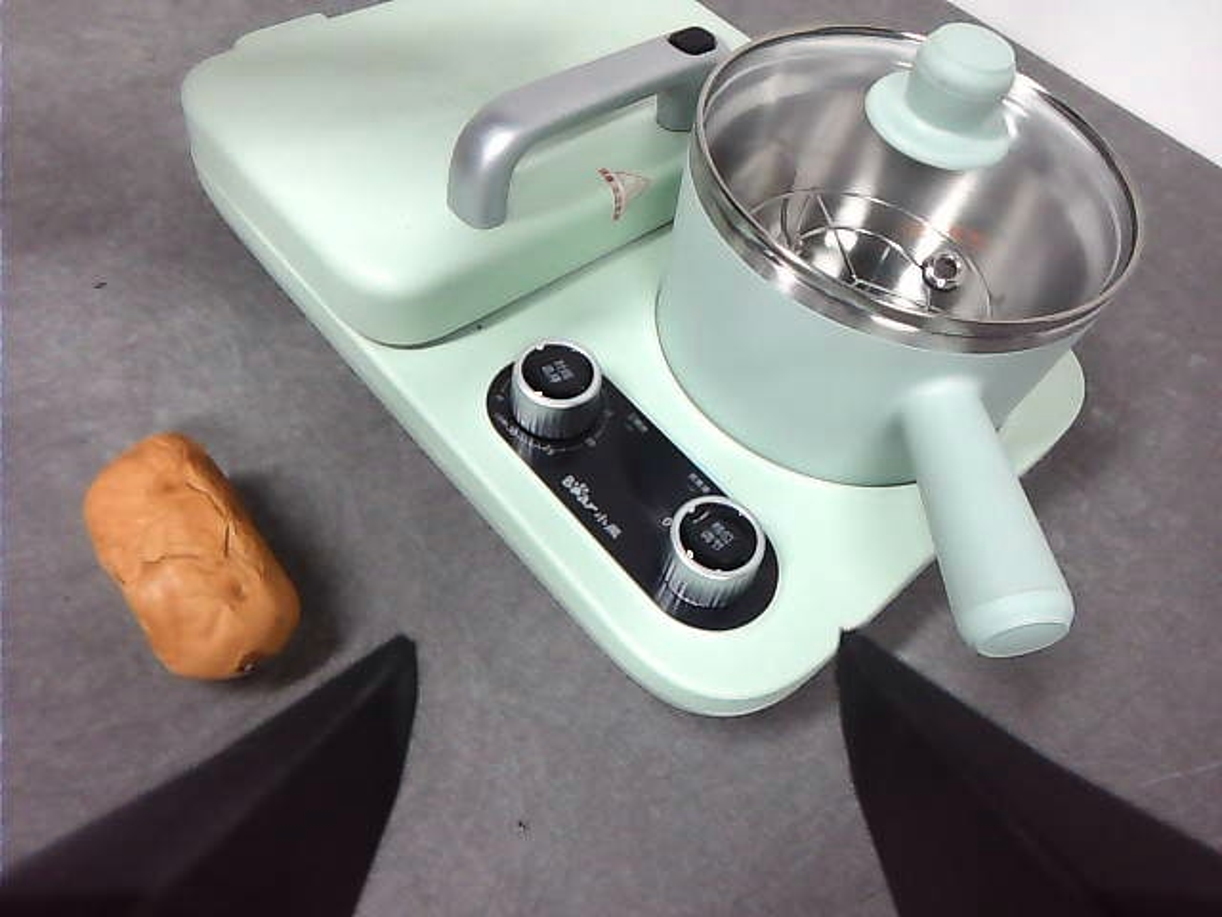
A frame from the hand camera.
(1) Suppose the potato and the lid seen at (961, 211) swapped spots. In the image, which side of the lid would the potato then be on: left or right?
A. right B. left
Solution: A
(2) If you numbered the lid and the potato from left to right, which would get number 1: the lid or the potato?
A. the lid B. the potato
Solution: B
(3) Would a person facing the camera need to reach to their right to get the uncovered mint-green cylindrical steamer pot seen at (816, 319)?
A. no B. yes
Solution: A
